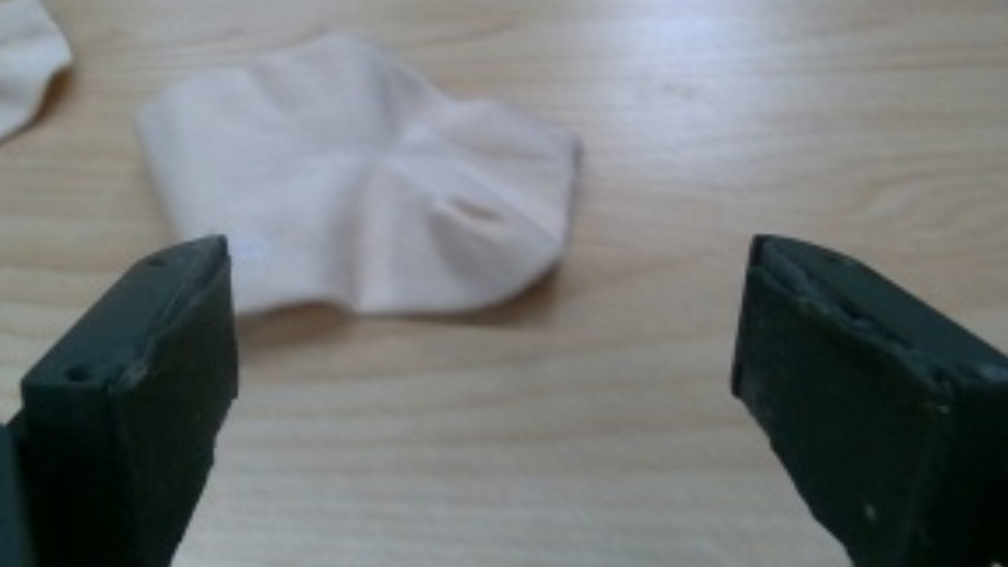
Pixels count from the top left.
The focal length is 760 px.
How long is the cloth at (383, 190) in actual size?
0.113 meters.

